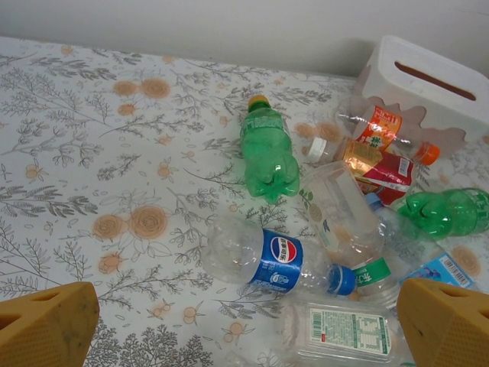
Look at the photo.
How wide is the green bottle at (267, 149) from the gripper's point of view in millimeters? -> about 60 mm
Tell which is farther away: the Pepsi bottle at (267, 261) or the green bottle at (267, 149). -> the green bottle
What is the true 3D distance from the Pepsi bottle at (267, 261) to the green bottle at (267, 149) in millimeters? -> about 129 mm
